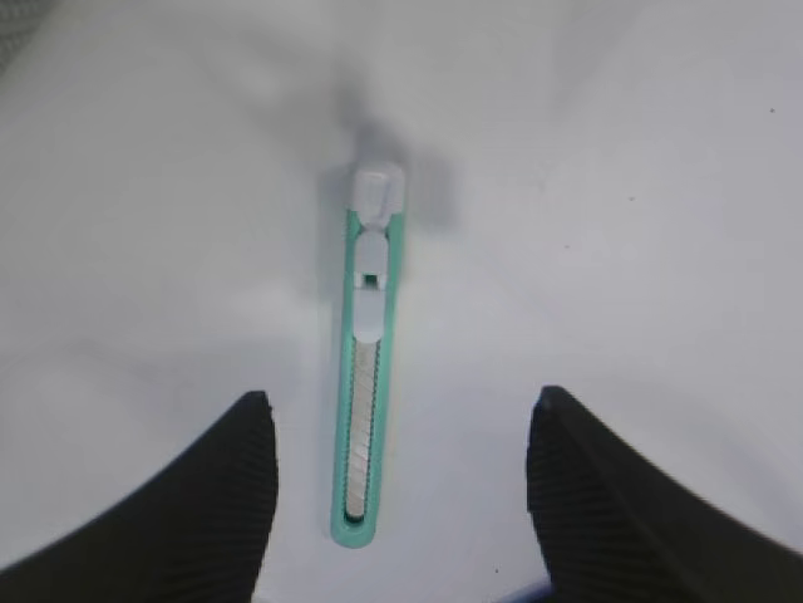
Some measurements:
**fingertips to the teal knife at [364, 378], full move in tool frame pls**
left by 0.9 cm, down by 3.4 cm, forward by 6.1 cm

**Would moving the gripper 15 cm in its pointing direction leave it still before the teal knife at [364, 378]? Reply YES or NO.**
NO

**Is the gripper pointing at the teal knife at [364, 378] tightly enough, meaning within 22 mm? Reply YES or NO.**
NO

